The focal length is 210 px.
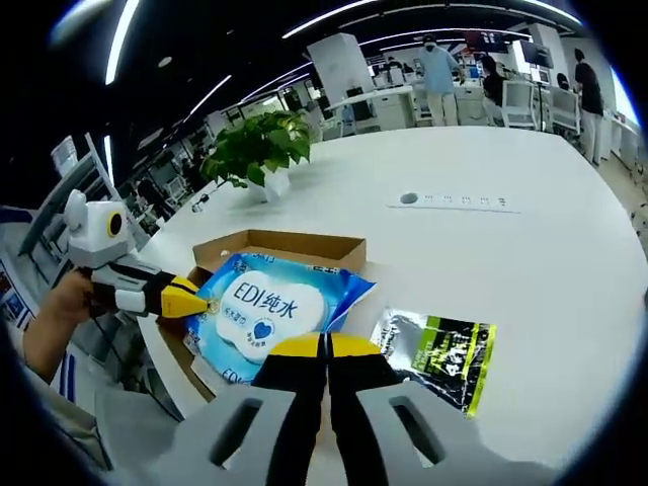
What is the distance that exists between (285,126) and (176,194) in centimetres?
508.8

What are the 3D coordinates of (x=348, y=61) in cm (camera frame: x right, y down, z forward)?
(58.3, -434.3, 384.8)

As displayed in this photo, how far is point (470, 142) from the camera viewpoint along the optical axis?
1.781 feet

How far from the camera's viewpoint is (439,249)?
1.019 feet

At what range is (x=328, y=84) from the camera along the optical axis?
14.537 feet

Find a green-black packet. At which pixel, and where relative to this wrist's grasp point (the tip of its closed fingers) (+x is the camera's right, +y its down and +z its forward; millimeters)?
[437,355], offset (120, 81, 68)

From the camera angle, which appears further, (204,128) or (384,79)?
(204,128)

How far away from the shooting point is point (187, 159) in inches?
188.76

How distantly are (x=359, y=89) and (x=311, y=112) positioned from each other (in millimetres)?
1370

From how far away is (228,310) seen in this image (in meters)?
0.167

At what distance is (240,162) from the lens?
1.844ft

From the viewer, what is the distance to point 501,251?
252mm

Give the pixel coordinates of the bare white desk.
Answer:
[527, 253]

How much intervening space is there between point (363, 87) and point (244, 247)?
17.843 feet

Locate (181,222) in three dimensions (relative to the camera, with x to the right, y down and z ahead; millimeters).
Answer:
(-862, -101, 1076)

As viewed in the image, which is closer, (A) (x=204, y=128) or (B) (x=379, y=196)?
(B) (x=379, y=196)

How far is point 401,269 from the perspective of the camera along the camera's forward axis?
1.028 feet

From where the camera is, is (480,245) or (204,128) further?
(204,128)

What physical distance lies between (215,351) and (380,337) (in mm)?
193
